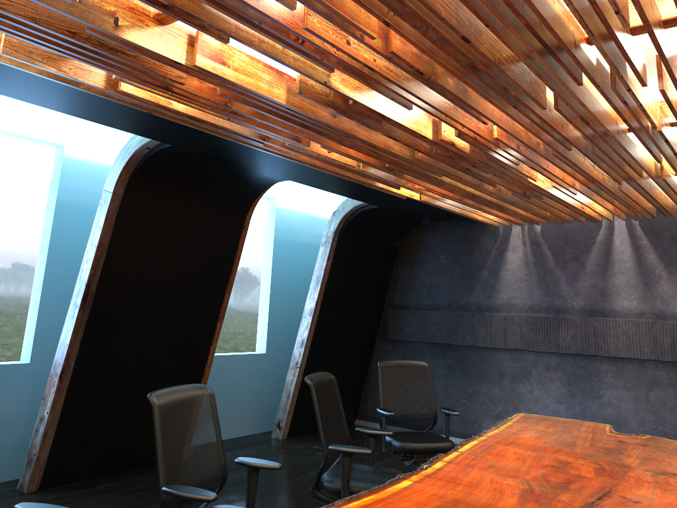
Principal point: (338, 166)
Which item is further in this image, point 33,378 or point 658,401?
point 658,401

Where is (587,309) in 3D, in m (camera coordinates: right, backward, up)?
(3.11, -7.25, -1.79)

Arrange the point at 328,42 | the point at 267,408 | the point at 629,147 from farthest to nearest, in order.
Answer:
the point at 267,408, the point at 629,147, the point at 328,42

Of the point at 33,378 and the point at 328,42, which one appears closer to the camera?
the point at 328,42

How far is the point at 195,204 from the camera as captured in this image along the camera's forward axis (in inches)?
236

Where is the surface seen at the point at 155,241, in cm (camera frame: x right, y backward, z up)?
(-181, -571, -73)

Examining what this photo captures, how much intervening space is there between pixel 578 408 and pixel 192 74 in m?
6.39

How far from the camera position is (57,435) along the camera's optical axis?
524 centimetres

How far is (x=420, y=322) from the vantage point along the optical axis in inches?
338

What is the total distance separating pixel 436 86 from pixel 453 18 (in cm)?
74

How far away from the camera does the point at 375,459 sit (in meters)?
6.85

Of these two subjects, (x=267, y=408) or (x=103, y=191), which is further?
(x=267, y=408)

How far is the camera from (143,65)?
3.11 m

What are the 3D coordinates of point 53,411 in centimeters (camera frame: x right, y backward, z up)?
(-256, -520, -219)

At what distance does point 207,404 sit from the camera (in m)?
3.52

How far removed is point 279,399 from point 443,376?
238 cm

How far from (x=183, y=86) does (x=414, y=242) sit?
20.2ft

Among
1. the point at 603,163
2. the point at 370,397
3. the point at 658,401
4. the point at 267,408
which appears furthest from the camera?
the point at 370,397

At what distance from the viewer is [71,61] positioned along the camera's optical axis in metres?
3.30

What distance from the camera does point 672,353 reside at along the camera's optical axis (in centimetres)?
660

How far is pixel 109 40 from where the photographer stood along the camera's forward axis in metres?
2.83

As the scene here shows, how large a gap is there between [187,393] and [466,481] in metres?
1.64

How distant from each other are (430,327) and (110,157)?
5.00m
